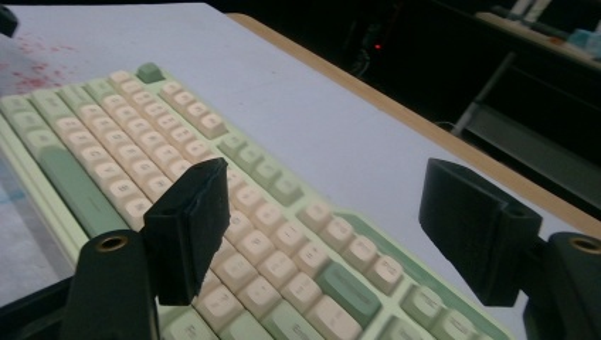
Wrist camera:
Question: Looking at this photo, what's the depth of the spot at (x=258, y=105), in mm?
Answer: 356 millimetres

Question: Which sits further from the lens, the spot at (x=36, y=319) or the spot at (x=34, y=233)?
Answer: The spot at (x=34, y=233)

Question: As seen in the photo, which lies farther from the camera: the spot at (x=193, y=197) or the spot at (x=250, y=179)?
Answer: The spot at (x=250, y=179)

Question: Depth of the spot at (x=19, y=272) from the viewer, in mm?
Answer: 166 millimetres

